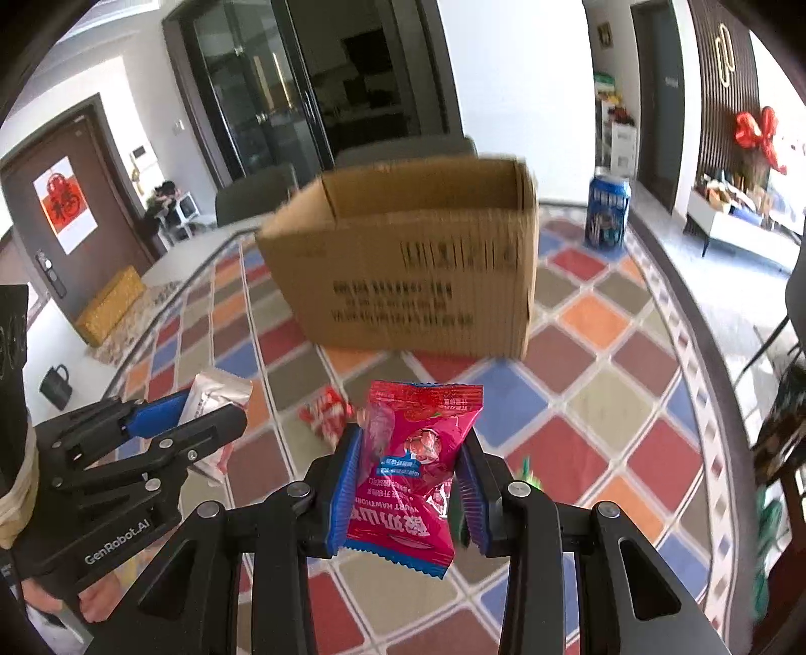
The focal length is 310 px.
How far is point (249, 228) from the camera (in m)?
0.731
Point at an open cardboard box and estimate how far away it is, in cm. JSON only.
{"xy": [403, 262], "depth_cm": 22.0}
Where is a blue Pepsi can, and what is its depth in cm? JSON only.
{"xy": [607, 212], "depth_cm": 32.4}
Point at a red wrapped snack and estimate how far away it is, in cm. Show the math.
Pixel: (325, 411)
Endpoints: (312, 432), (347, 400)
Span in the image = sqrt((347 - 312)**2 + (432 - 400)**2) = 47 px
Physical span ~ 4.3 cm
Distance from the camera = focal length * physical span / span in the image = 310 * 4.3 / 47 = 28.4 cm
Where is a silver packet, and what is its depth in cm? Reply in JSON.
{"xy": [217, 393], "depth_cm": 13.1}
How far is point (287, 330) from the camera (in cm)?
37.7
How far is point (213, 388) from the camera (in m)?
0.131
